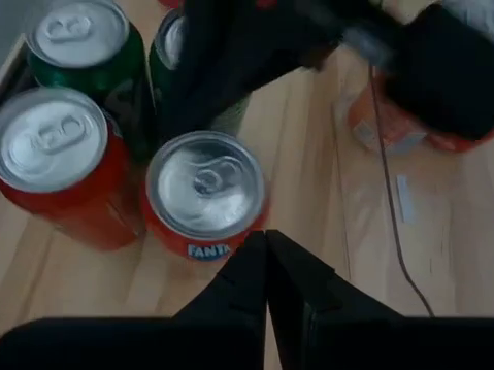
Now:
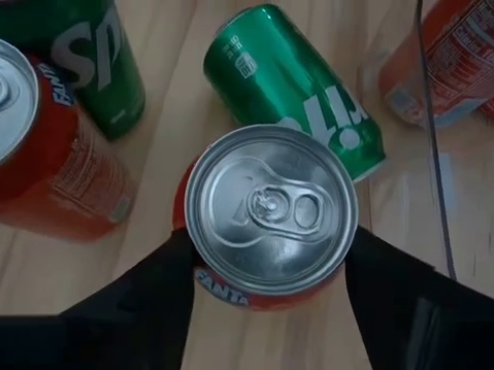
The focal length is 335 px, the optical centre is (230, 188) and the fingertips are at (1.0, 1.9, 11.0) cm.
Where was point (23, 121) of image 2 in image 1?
[94, 150]
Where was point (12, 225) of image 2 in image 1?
[70, 229]
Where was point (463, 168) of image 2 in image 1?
[417, 187]
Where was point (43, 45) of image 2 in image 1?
[100, 95]
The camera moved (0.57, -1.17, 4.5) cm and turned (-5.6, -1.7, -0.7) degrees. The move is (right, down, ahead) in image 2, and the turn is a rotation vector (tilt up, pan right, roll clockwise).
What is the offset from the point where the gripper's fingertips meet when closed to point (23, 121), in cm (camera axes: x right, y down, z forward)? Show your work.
Match in image 1: (94, 150)
Lens distortion: small
With the camera's turn undone = (94, 150) rotated by (5.6, 1.7, 0.7) degrees = (104, 115)
Parallax in x = 104 - 23 = 81 px
Pixels from centre = 104 - 230 = -126 px
Depth = (focal length × move right - pixels from centre × move ahead) / parallax = (335 × 0.57 - (-126) × 4.5) / 81 = (190.95 - (-567)) / 81 = 757.95 / 81 = 9.4 cm
Right of the camera = (x - centre x) × depth / focal length = (23 - 230) × 9.4 / 335 = -5.8 cm
Down from the camera = (y - centre y) × depth / focal length = (121 - 188) × 9.4 / 335 = -1.9 cm
From the fingertips = (right, down, depth) - fingertips = (-5.8, -1.9, 9.4) - (1.0, 1.9, 11.0) = (-6.8, -3.8, -1.6) cm
Between the fingers? no
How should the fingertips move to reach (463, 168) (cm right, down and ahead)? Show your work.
Match in image 1: (417, 187)
Lens distortion: small
With the camera's turn undone = (417, 187) rotated by (5.6, 1.7, 0.7) degrees = (431, 156)
Parallax in x = 431 - 463 = -32 px
Pixels from centre = 431 - 230 = 201 px
Depth = (focal length × move right - pixels from centre × move ahead) / parallax = (335 × 0.57 - 201 × 4.5) / (-32) = (190.95 - 904.5) / (-32) = -713.55 / (-32) = 22.3 cm
Right of the camera ≈ 15.7 cm
Down from the camera ≈ -1.4 cm
From the fingertips = (right, down, depth) - fingertips = (15.7, -1.4, 22.3) - (1.0, 1.9, 11.0) = (14.7, -3.3, 11.3) cm
Between the fingers? no
